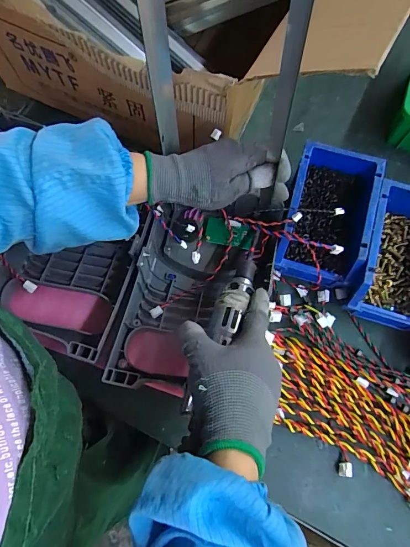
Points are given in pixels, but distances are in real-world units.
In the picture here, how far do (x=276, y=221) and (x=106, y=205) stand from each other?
0.200 metres

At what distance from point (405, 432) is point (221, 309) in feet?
0.869

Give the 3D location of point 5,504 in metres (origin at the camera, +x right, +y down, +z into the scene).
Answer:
(-0.102, 0.118, 0.182)

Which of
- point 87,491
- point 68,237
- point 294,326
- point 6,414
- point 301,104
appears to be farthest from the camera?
point 301,104

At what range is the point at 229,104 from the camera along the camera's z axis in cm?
38.9

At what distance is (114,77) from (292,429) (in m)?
0.456

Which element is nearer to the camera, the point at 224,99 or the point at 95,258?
the point at 224,99

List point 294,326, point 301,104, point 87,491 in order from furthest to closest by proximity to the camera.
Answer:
point 301,104
point 294,326
point 87,491

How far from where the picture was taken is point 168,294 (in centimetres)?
44.9

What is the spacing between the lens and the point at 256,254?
0.444 metres

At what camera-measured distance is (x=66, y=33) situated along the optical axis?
0.379 metres

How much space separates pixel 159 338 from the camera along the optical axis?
43.9 centimetres

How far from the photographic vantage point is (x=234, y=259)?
0.453 meters

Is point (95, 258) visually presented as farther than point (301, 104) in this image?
No

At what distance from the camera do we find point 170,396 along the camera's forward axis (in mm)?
411

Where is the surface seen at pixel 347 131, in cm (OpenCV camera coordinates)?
(21.6, -21.4, 53.7)

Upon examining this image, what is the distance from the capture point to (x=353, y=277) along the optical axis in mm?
426

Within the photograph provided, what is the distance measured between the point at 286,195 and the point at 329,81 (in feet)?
0.924

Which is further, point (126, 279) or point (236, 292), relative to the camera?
point (126, 279)

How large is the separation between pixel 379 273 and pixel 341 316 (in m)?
0.071

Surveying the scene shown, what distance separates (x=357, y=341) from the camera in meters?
0.450

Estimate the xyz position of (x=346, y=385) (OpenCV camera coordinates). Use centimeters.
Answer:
(17.0, 13.5, 42.7)

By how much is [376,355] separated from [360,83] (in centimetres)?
41.6
